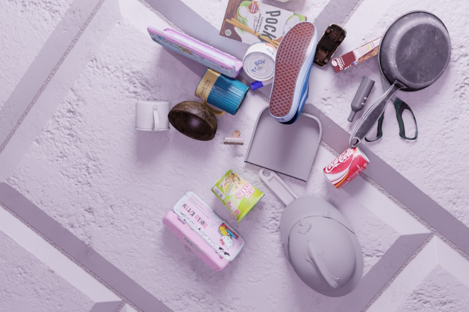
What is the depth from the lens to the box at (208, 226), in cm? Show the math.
Edge pixels: (175, 204), (233, 259)
Real size parallel to the image plane ≈ 20.4 cm
Size in pixels = √((233 - 175)² + (259 - 204)²) = 80 px
Focal length ≈ 490 px
Distance = focal length × real size / size in pixels = 490 × 20.4 / 80 = 125.0 cm
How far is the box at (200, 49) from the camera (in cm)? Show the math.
Edge pixels: (147, 28), (240, 71)
Real size parallel to the image plane ≈ 23.6 cm
Size in pixels = √((240 - 147)² + (71 - 28)²) = 102 px
Distance = focal length × real size / size in pixels = 490 × 23.6 / 102 = 113.4 cm
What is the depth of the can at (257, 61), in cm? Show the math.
Edge pixels: (259, 42), (259, 81)
Real size parallel to the image plane ≈ 9.3 cm
Size in pixels = 81 - 42 = 39 px
Distance = focal length × real size / size in pixels = 490 × 9.3 / 39 = 116.8 cm
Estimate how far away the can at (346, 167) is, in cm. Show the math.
Edge pixels: (328, 181), (364, 153)
Real size parallel to the image plane ≈ 10.9 cm
Size in pixels = √((364 - 328)² + (181 - 153)²) = 46 px
Distance = focal length × real size / size in pixels = 490 × 10.9 / 46 = 116.1 cm
